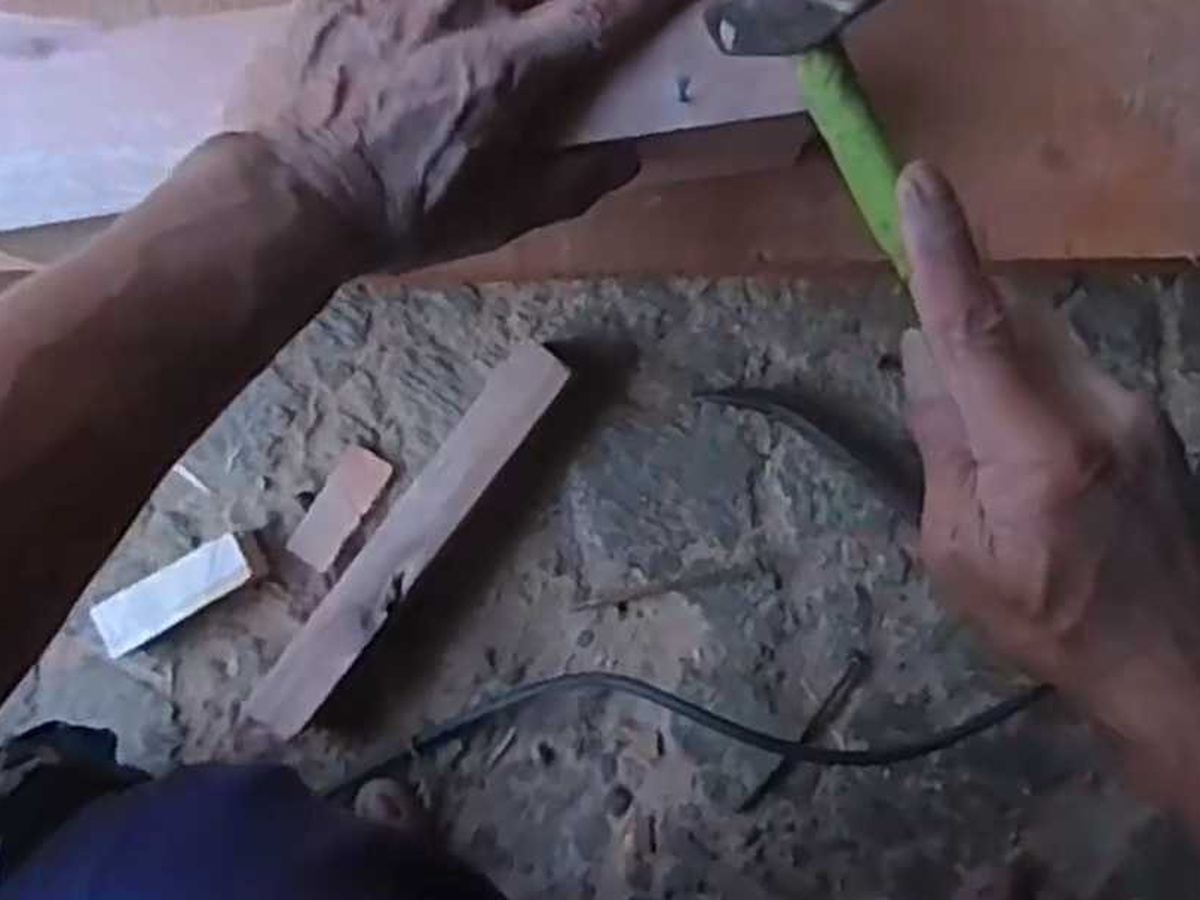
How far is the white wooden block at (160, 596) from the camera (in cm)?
55.6
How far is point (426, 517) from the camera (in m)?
0.53
